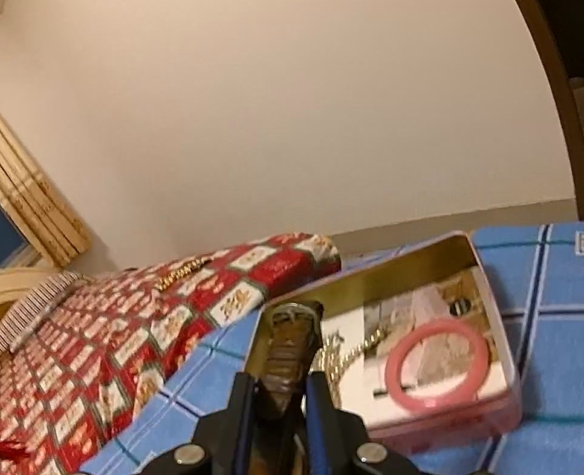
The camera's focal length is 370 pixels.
Question: What depth does the camera see the spot at pixel [182, 175] at?
Answer: 6.2 ft

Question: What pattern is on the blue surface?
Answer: The blue surface has white stripes.

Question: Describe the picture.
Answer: A gripper holds a dark, glossy object in front of an open box containing a pink ring and beaded items, with red patterned fabric and a plain pale wall behind.

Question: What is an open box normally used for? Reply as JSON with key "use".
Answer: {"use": "holding and storing items"}

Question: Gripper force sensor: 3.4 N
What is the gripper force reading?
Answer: The gripper force reading is 3.4 N.

